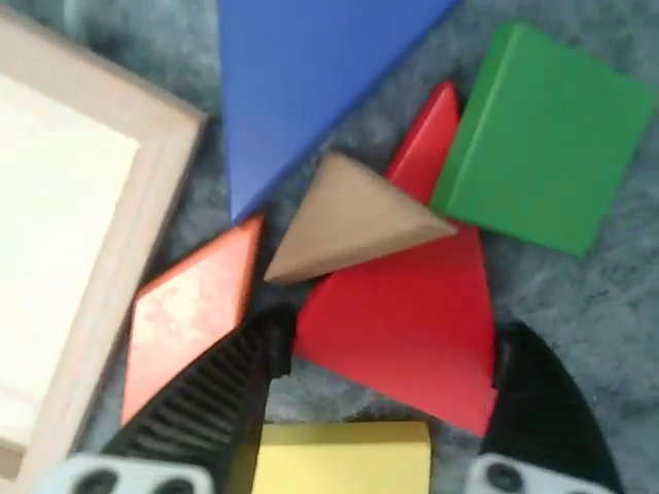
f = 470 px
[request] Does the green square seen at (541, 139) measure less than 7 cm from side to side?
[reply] yes
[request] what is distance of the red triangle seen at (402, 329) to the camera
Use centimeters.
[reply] I'd say 10.9 cm.
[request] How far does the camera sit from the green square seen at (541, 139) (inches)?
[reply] About 3.4 in.
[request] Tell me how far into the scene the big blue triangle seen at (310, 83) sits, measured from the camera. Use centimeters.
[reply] Roughly 8.7 cm.
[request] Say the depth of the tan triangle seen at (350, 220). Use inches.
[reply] Approximately 3.4 in.
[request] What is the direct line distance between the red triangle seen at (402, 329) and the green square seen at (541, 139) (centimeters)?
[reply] Around 5.1 cm, point to point.
